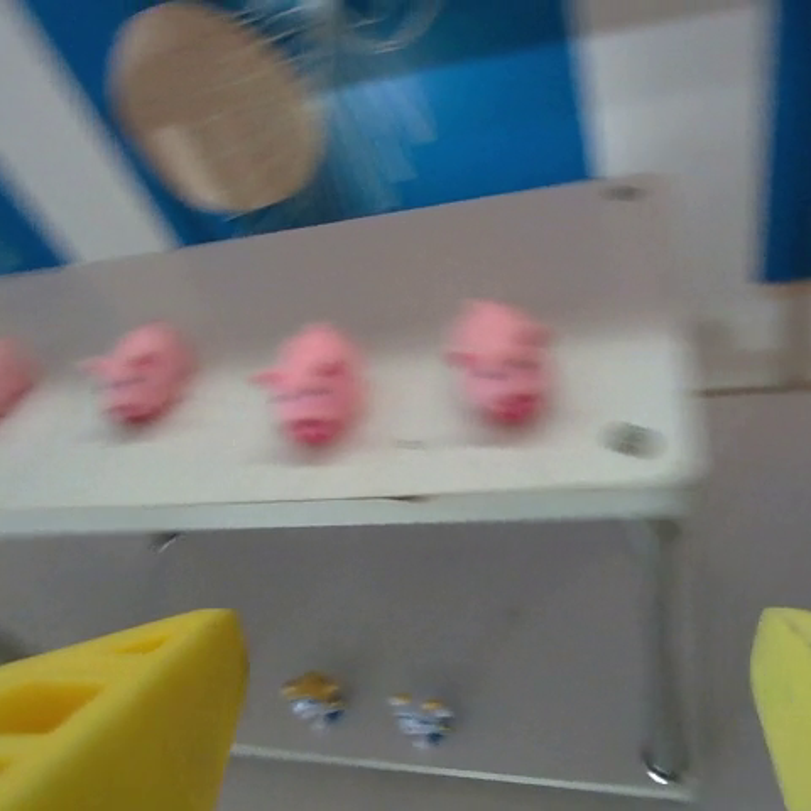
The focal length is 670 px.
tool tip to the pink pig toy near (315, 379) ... 16.4 cm
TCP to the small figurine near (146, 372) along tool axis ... 18.4 cm
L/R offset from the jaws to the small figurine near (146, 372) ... 14.8 cm left
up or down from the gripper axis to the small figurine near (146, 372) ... down
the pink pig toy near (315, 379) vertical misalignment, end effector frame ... 2.6 cm down
